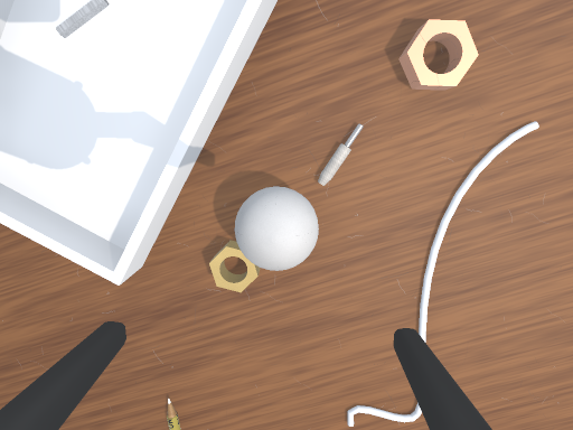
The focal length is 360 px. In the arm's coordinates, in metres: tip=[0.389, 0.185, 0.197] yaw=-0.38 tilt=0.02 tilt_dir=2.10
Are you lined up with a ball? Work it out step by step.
Ball: pixel (276, 228)
Spot straight below the gripper: (278, 238)
Error right in the image ~ -0.001 m
Error up in the image ~ 0.005 m
Image right, in the arm's axes = (cos(yaw), sin(yaw)) = (cos(-0.38), sin(-0.38)) = (0.929, -0.371)
Image up, in the arm's axes = (-sin(yaw), cos(yaw)) = (0.371, 0.929)
Move = error right * image right + error up * image up = -0.001 * (0.929, -0.371) + 0.005 * (0.371, 0.929) = (0.001, 0.005) m
New position = tip + move = (0.389, 0.185) + (0.001, 0.005) = (0.390, 0.190) m
Distance to move = sqrt(0.001**2 + 0.005**2) = 0.005 m
Lined up (within 0.02 m)? 0.005 < 0.02, so yes
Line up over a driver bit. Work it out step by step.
Driver bit: pixel (81, 17)
Spot straight below the gripper: (278, 238)
Error right in the image ~ -0.133 m
Error up in the image ~ 0.135 m
Image right, in the arm's axes = (cos(yaw), sin(yaw)) = (cos(-0.38), sin(-0.38)) = (0.929, -0.371)
Image up, in the arm's axes = (-sin(yaw), cos(yaw)) = (0.371, 0.929)
Move = error right * image right + error up * image up = -0.133 * (0.929, -0.371) + 0.135 * (0.371, 0.929) = (-0.073, 0.175) m
New position = tip + move = (0.389, 0.185) + (-0.073, 0.175) = (0.316, 0.360) m
Distance to move = sqrt((-0.073)**2 + 0.175**2) = 0.190 m
Lined up before the move (within 0.02 m)? 0.190 >= 0.02, so no
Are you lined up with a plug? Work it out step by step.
Plug: pixel (338, 158)
Spot straight below the gripper: (278, 238)
Error right in the image ~ 0.040 m
Error up in the image ~ 0.045 m
Image right, in the arm's axes = (cos(yaw), sin(yaw)) = (cos(-0.38), sin(-0.38)) = (0.929, -0.371)
Image up, in the arm's axes = (-sin(yaw), cos(yaw)) = (0.371, 0.929)
Move = error right * image right + error up * image up = 0.040 * (0.929, -0.371) + 0.045 * (0.371, 0.929) = (0.054, 0.027) m
New position = tip + move = (0.389, 0.185) + (0.054, 0.027) = (0.443, 0.212) m
Distance to move = sqrt(0.054**2 + 0.027**2) = 0.060 m
Lined up (within 0.02 m)? 0.060 >= 0.02, so no
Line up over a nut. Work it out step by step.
Nut: pixel (228, 277)
Spot straight below the gripper: (278, 238)
Error right in the image ~ -0.040 m
Error up in the image ~ -0.045 m
Image right, in the arm's axes = (cos(yaw), sin(yaw)) = (cos(-0.38), sin(-0.38)) = (0.929, -0.371)
Image up, in the arm's axes = (-sin(yaw), cos(yaw)) = (0.371, 0.929)
Move = error right * image right + error up * image up = -0.040 * (0.929, -0.371) + (-0.045) * (0.371, 0.929) = (-0.054, -0.027) m
New position = tip + move = (0.389, 0.185) + (-0.054, -0.027) = (0.335, 0.158) m
Distance to move = sqrt((-0.054)**2 + (-0.027)**2) = 0.060 m
Lined up before the move (within 0.02 m)? 0.060 >= 0.02, so no
